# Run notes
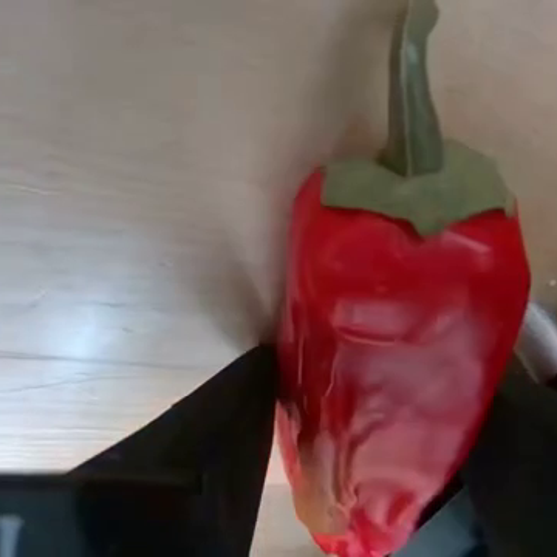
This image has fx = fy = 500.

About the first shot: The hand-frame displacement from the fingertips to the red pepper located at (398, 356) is 1 millimetre to the right, 20 millimetres up and 32 millimetres back.
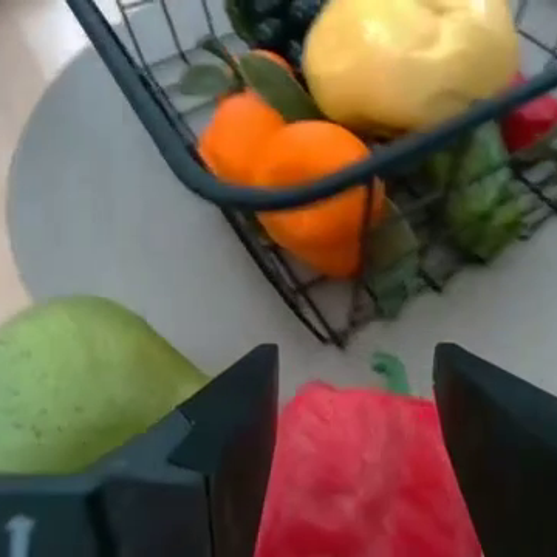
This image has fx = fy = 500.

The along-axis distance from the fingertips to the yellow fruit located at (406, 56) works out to 86 millimetres.
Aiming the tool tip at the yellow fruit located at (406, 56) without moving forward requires 18 millimetres to the right and 67 millimetres up.
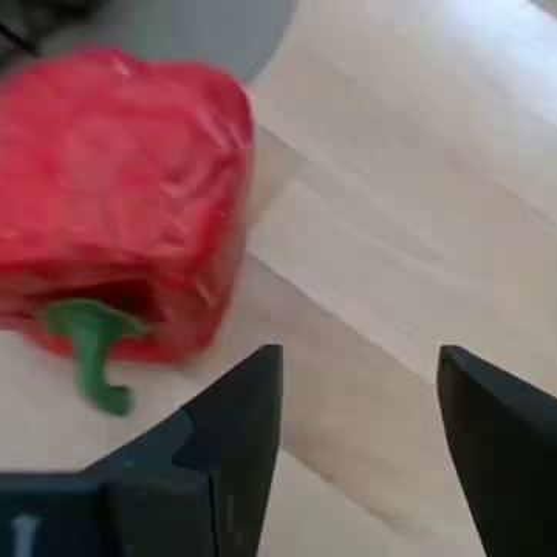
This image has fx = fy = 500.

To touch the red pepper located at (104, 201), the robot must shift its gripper 55 millimetres to the left, 34 millimetres up and 7 millimetres forward.
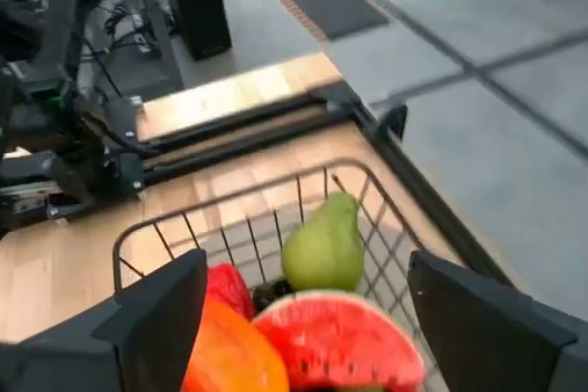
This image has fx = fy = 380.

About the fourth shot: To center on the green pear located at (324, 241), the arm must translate right.
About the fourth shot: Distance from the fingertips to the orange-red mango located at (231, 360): 157 millimetres.
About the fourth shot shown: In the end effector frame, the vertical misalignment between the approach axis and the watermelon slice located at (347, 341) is 119 millimetres down.
